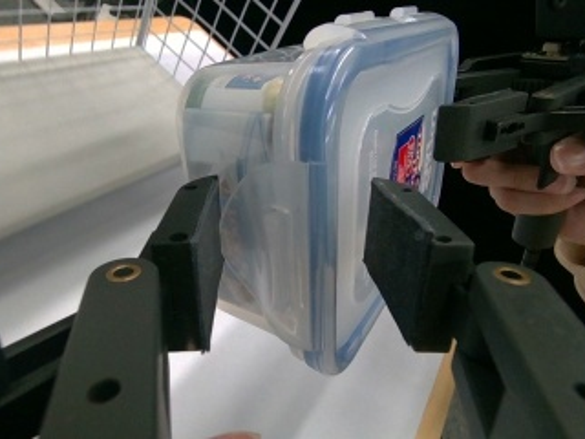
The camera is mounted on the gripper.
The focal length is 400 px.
What distance separates the container at [339, 117] from the camera? Roughly is fine.
Answer:
99 mm.
Work out how far pixel [499, 335] is from the camera's viewpoint. Roughly is fine.
Answer:
64 mm.
Quick one: depth of pixel [567, 397]? Roughly is fine.
Answer:
51 mm.
Kindly provide the distance between the container at [339, 117] and pixel [507, 319]. Roughly is fine.
Answer:
58 mm.
Depth to pixel [507, 319], please. Roughly is fine.
Answer:
65 mm.
Can you see whether pixel [410, 92] or pixel [37, 224] is farther from the camera?
Answer:
Pixel [37, 224].
Pixel [408, 242] closer than 120 mm to the lens? (yes/no)
Answer:
Yes.
